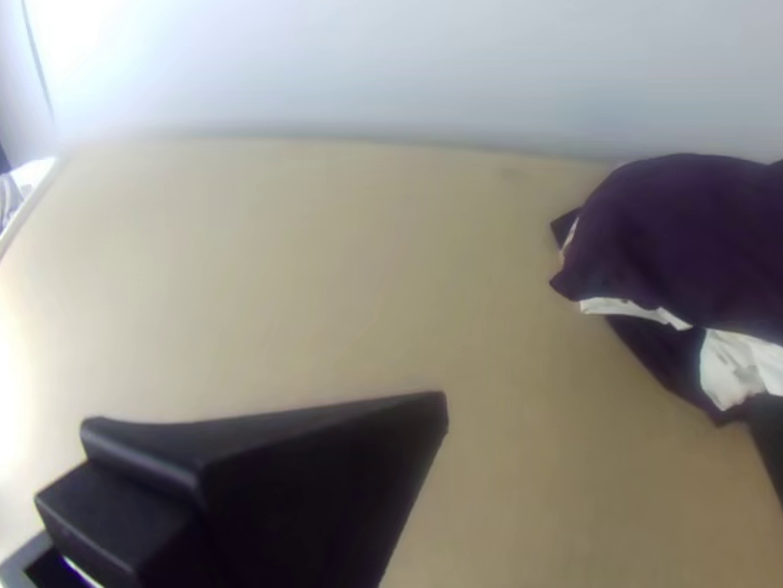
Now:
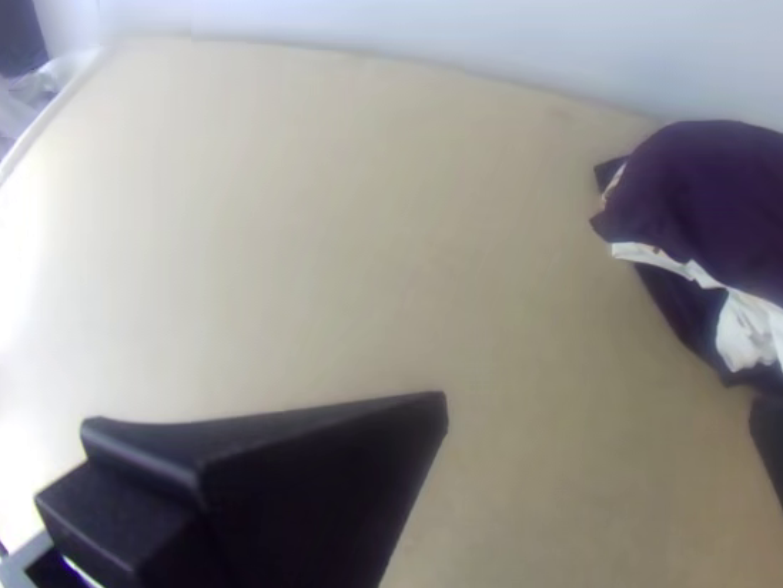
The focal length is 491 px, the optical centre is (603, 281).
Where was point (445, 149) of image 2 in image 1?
[400, 225]
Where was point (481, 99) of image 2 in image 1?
[430, 169]
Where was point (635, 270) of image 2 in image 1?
[607, 322]
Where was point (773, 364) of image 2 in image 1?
[763, 395]
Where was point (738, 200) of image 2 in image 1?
[697, 236]
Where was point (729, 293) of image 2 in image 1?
[706, 331]
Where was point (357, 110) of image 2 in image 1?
[308, 196]
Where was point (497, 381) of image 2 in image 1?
[481, 457]
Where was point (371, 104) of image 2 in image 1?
[322, 189]
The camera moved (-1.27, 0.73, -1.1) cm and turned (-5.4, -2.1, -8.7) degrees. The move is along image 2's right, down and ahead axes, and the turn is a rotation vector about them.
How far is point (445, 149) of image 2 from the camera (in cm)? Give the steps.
Same point in image 1: (400, 225)
Lens distortion: too large to triangulate
Depth ~ 49.7 cm
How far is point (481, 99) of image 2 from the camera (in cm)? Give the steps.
Same point in image 1: (430, 169)
Lens distortion: too large to triangulate
Depth ~ 55.7 cm
